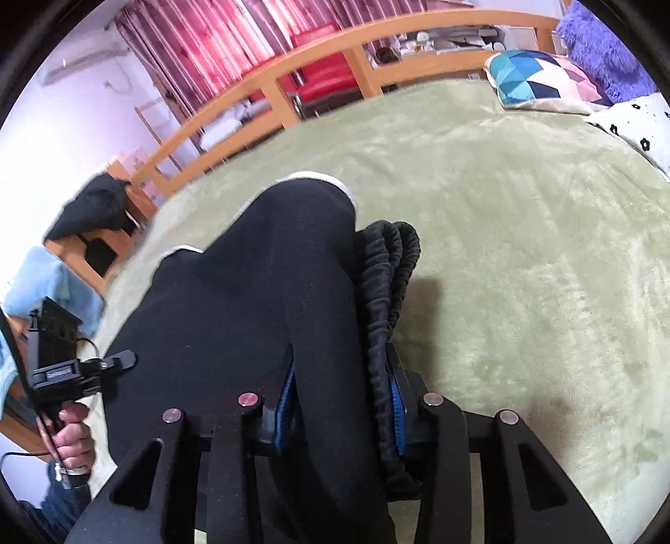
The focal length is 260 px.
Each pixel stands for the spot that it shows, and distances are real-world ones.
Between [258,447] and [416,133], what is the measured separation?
0.515 m

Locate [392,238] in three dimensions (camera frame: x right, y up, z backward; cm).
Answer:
(3.0, 2.7, -14.4)

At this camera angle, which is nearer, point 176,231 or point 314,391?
point 314,391

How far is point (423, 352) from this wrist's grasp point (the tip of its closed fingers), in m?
0.089

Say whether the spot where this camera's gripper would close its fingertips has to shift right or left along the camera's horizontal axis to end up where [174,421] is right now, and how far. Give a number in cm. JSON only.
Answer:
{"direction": "left", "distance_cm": 5.2}

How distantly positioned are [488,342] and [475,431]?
12.7 cm

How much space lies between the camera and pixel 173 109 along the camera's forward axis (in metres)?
1.657

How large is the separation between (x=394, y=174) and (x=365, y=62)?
1.670ft

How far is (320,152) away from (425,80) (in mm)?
442

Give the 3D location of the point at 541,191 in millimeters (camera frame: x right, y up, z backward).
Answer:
(240, 112, -225)

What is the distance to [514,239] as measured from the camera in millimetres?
209

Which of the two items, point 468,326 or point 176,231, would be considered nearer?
point 468,326

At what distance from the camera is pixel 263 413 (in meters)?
0.073

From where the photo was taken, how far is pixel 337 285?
0.109 m

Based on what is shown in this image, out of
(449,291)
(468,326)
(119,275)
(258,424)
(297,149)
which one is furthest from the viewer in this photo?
(119,275)

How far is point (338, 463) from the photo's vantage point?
0.233 feet

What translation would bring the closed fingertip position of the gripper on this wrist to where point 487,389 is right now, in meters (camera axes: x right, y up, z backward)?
(0.102, -0.037, -0.022)

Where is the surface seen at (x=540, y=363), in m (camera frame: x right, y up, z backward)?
(0.145, -0.057, -0.140)

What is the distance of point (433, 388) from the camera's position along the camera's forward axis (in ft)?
0.557

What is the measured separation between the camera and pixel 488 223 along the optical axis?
233 millimetres

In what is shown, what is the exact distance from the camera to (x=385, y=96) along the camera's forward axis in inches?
23.13

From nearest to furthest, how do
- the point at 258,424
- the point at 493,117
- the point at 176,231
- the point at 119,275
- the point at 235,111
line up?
the point at 258,424 → the point at 493,117 → the point at 176,231 → the point at 119,275 → the point at 235,111

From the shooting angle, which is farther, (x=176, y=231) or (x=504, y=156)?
(x=176, y=231)

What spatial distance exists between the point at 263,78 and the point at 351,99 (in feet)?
2.731

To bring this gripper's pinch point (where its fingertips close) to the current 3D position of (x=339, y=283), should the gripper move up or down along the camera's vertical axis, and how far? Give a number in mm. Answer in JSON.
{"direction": "up", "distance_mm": 37}

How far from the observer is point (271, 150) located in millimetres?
665

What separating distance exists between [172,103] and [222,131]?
99.1 cm
